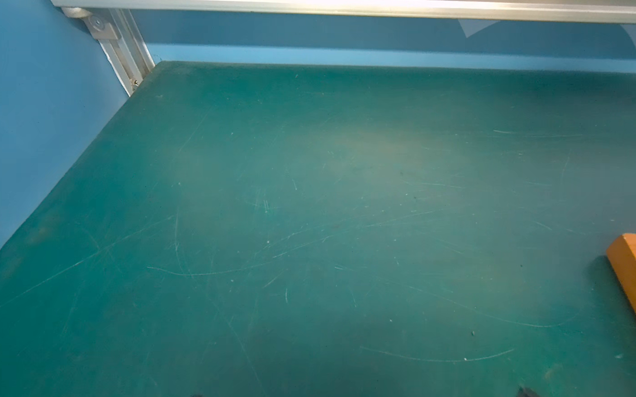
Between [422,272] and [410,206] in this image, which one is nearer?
[422,272]

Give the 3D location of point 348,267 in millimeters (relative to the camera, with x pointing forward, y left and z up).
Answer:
(189, -20, -42)

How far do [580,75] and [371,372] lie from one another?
396 millimetres

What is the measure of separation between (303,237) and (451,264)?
0.10 metres

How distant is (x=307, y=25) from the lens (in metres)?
0.36

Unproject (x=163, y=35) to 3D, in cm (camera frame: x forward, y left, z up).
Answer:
(39.7, 17.2, 17.1)

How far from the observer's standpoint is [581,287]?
16.4 cm

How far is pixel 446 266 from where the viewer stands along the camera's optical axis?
0.602 ft

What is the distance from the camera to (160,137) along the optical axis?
29.3 cm

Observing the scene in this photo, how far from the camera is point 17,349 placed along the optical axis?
17.7cm

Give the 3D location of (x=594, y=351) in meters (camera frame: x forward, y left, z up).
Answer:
(0.140, -0.150, -0.077)

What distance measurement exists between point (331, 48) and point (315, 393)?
13.37 inches

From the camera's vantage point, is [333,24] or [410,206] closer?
[410,206]

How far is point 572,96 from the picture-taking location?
30.2 cm

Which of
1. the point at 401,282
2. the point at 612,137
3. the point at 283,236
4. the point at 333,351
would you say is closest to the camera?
the point at 333,351

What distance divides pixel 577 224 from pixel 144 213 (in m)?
0.31

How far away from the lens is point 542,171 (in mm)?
232

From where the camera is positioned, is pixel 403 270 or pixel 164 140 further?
pixel 164 140

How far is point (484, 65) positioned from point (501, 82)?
0.04 metres

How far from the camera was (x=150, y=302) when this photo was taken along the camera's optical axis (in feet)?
0.61

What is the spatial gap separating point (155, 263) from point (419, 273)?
16.7cm

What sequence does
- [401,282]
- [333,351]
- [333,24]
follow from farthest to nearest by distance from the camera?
[333,24] → [401,282] → [333,351]

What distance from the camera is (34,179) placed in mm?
307
